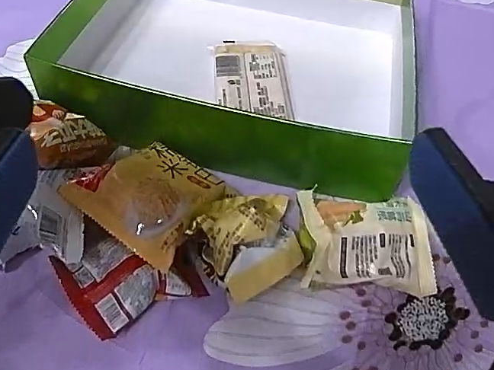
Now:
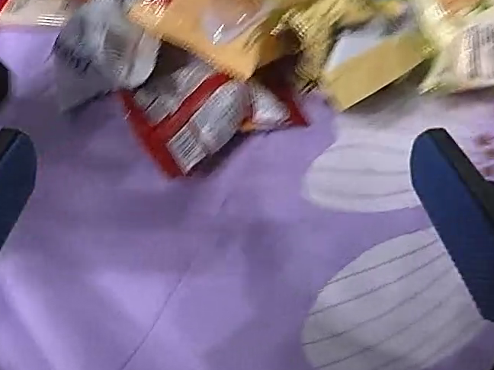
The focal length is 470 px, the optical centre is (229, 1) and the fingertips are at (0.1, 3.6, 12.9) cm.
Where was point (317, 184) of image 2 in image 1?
[216, 344]
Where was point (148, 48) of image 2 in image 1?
[75, 223]
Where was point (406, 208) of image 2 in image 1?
[284, 364]
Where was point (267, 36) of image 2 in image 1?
[181, 237]
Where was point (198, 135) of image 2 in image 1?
[121, 304]
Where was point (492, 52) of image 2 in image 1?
[358, 256]
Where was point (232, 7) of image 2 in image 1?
[151, 207]
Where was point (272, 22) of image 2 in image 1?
[186, 225]
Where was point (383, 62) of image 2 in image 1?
[272, 268]
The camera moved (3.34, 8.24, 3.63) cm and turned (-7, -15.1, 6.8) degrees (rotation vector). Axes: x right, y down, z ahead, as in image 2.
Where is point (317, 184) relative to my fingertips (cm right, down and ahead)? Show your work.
Match in image 1: (216, 344)
Lens distortion: too large to triangulate
Depth ≈ 18.6 cm
Right of the camera ≈ 3.8 cm
Down from the camera ≈ 7.8 cm
From the fingertips = (right, down, depth) - fingertips = (3.8, 7.8, 18.6) - (0.1, 3.6, 12.9) = (3.7, 4.2, 5.7) cm
Between the fingers? no
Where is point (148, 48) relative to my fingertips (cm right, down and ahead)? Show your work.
Match in image 1: (75, 223)
Lens distortion: too large to triangulate
Depth ≈ 23.3 cm
Right of the camera = (x - centre x) * depth / focal length = (148 - 229) * 23.3 / 470 = -4.0 cm
Down from the camera = (y - centre y) * depth / focal length = (48 - 1) * 23.3 / 470 = 2.3 cm
From the fingertips = (right, down, depth) - fingertips = (-4.0, 2.3, 23.3) - (0.1, 3.6, 12.9) = (-4.1, -1.3, 10.4) cm
Between the fingers? no
